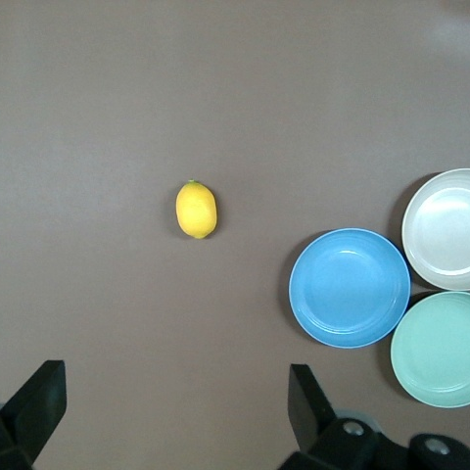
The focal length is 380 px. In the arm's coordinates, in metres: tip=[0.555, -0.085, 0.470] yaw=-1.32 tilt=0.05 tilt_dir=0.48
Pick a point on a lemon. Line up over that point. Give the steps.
Lemon: at (195, 200)
Going straight down, the gripper lands at: (199, 264)
Offset right in the image ~ -0.002 m
Offset up in the image ~ 0.104 m
Image right, in the arm's axes = (cos(yaw), sin(yaw)) = (cos(-1.32), sin(-1.32)) = (0.248, -0.969)
Image up, in the arm's axes = (-sin(yaw), cos(yaw)) = (0.969, 0.248)
Move = offset right * image right + offset up * image up = -0.002 * (0.248, -0.969) + 0.104 * (0.969, 0.248) = (0.100, 0.028) m
Goal = tip + move = (0.555, -0.085) + (0.100, 0.028) = (0.655, -0.057) m
Length of the move = sqrt(0.100**2 + 0.028**2) = 0.104 m
Lined up before the move (within 0.02 m)? 0.104 >= 0.02, so no
